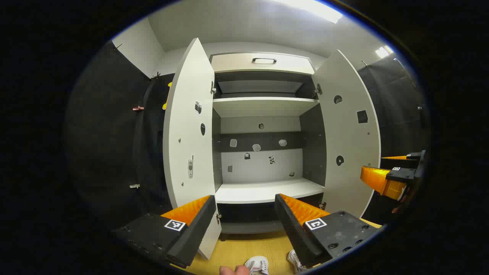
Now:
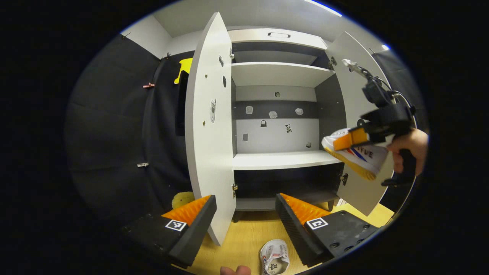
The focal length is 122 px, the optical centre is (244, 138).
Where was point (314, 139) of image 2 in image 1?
[297, 168]
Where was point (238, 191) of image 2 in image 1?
[222, 219]
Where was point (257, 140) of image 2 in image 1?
[241, 171]
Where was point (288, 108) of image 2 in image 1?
[272, 140]
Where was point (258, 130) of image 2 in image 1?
[242, 162]
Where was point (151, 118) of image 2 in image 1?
[141, 142]
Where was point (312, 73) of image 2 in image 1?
[296, 104]
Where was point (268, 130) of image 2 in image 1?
[252, 162]
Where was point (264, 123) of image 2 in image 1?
[248, 156]
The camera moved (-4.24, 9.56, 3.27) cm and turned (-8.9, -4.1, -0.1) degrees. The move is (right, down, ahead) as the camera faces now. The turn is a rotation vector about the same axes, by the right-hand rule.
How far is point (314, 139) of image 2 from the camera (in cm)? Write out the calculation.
Same point in image 1: (297, 168)
Lens distortion: too large to triangulate
Depth by eye ≈ 64.5 cm
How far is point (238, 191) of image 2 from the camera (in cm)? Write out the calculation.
Same point in image 1: (222, 219)
Lens distortion: too large to triangulate
Depth by eye ≈ 54.4 cm
